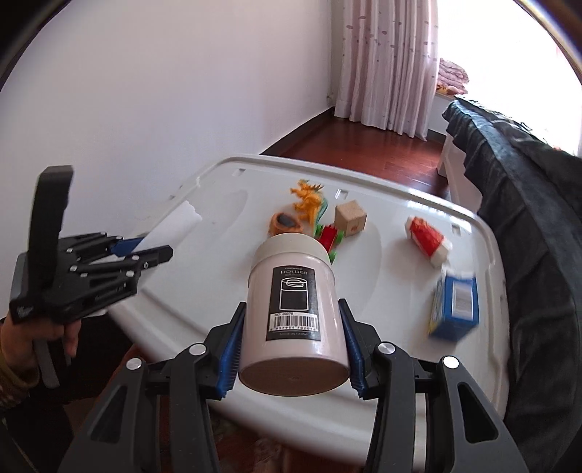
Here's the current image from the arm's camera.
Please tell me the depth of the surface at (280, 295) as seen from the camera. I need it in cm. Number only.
9.1

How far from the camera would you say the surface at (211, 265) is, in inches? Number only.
11.8

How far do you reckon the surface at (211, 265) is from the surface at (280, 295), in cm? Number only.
23.6

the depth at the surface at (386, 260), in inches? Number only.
11.8

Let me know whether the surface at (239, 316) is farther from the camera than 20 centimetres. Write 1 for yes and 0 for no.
0

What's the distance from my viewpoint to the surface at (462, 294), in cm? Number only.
19.4

